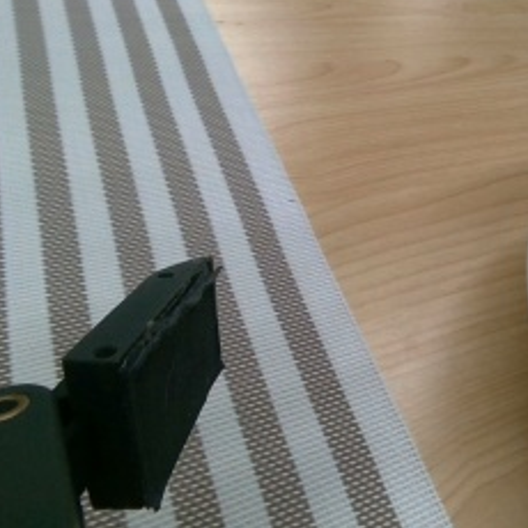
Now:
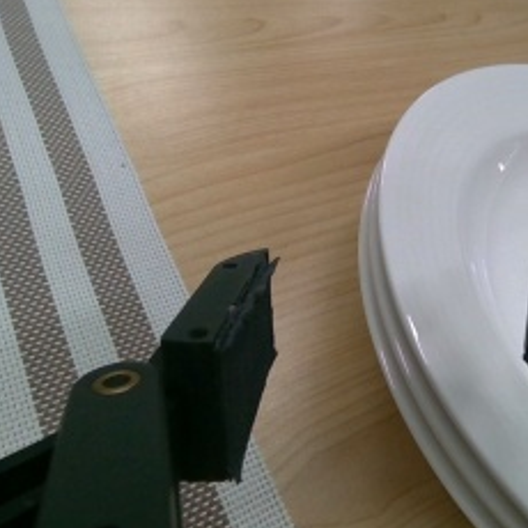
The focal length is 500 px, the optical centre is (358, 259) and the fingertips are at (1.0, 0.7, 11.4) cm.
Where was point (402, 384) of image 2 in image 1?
out of view
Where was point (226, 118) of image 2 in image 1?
[374, 157]
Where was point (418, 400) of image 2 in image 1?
out of view
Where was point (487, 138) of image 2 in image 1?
out of view
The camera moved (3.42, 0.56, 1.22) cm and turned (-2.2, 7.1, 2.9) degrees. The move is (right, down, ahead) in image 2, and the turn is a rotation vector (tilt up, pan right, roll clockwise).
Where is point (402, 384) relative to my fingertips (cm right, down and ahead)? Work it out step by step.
Same point in image 1: out of view, so can't triangulate
Estimated depth: about 12.4 cm
Right of the camera = (x - centre x) * depth / focal length = (402 - 358) * 12.4 / 500 = 1.1 cm
Down from the camera = (y - centre y) * depth / focal length = (384 - 259) * 12.4 / 500 = 3.1 cm
Offset = (right, down, depth) - fingertips = (1.1, 3.1, 12.4) - (1.0, 0.7, 11.4) = (0.1, 2.4, 1.0) cm
Is that point where the fingertips would close? no
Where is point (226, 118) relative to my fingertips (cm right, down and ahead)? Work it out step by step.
Same point in image 1: (374, 157)
Lens distortion: small
Corrected for the turn = (374, 157) rotated by (2.2, -7.1, -2.9) degrees = (306, 137)
Shift in x = 306 - 226 = 80 px
Pixels from centre = 306 - 358 = -52 px
Depth = (focal length * move right - pixels from centre * move ahead) / shift = (500 * 3.42 - (-52) * 1.22) / 80 = (1710 - (-63.44)) / 80 = 1773.44 / 80 = 22.2 cm
Right of the camera = (x - centre x) * depth / focal length = (226 - 358) * 22.2 / 500 = -5.9 cm
Down from the camera = (y - centre y) * depth / focal length = (118 - 259) * 22.2 / 500 = -6.3 cm
Offset = (right, down, depth) - fingertips = (-5.9, -6.3, 22.2) - (1.0, 0.7, 11.4) = (-6.9, -7.0, 10.8) cm
Is that point where the fingertips would close? no
